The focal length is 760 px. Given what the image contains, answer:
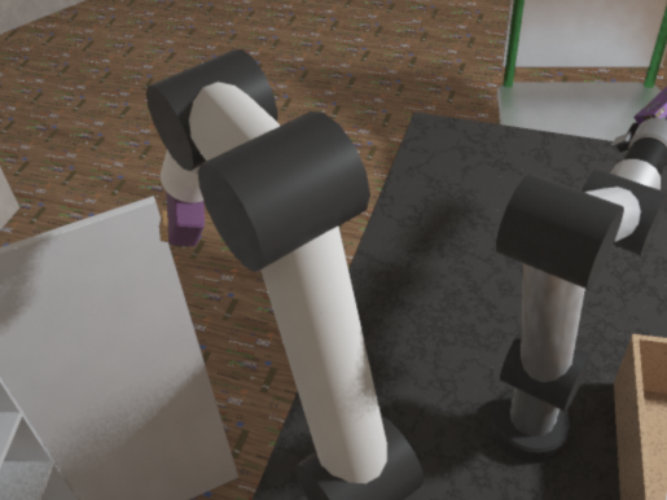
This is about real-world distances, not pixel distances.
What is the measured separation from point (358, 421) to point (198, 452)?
3.397ft

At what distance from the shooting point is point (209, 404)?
63.07 inches

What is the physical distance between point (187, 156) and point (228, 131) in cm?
13.8

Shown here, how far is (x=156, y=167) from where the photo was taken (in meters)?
2.688

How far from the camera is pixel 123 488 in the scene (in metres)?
1.666

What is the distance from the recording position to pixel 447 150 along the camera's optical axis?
153.2cm

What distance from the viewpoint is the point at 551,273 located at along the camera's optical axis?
0.696m

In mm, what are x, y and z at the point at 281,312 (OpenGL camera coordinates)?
(-47, -56, -684)

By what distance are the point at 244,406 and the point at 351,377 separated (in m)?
1.317

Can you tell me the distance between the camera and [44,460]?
4.882ft

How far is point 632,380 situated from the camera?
3.340ft

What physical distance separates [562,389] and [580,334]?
293 mm

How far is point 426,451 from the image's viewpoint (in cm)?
107.5

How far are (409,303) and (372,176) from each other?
1.372 m

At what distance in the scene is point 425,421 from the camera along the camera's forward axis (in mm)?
1108

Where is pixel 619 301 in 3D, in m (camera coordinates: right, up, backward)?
(0.467, -0.083, -1.244)

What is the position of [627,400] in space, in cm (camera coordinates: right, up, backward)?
(39.9, -20.5, -103.5)
